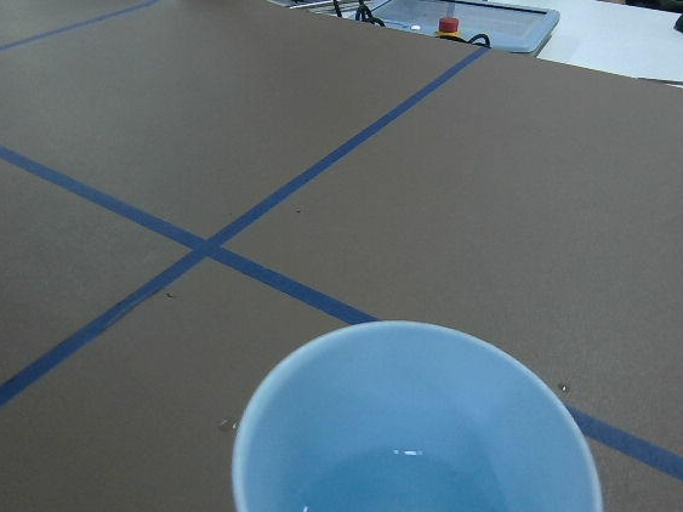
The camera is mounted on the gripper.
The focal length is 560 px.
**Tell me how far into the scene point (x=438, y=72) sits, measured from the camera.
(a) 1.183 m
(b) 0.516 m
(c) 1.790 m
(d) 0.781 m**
(b)

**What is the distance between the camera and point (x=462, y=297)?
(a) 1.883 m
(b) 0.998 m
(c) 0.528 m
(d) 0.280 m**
(d)

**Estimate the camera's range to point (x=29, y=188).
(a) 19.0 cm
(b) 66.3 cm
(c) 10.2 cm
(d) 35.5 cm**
(d)

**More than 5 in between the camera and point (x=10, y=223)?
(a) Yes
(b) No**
(a)

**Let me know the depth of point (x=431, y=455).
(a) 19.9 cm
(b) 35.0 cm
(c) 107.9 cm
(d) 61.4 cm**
(a)

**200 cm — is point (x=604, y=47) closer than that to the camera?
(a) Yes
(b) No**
(a)

